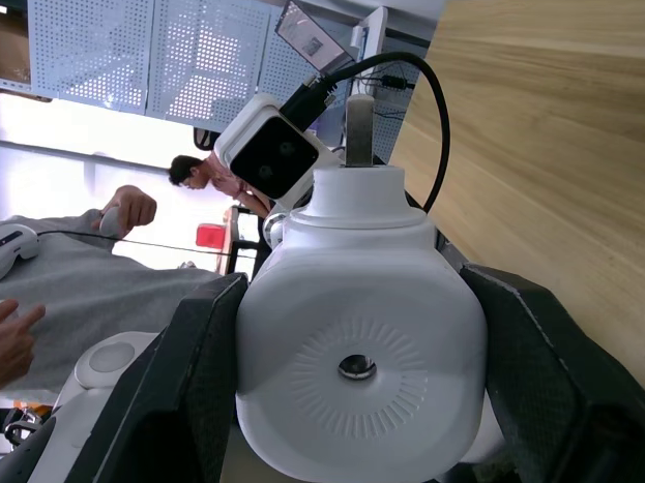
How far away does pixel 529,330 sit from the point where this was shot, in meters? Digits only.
0.070
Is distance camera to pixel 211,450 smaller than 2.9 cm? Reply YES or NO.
NO.
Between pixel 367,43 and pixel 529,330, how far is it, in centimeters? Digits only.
110.7
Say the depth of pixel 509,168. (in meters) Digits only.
0.429
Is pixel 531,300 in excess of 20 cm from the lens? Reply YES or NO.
NO.
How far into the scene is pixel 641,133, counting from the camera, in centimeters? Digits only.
29.8
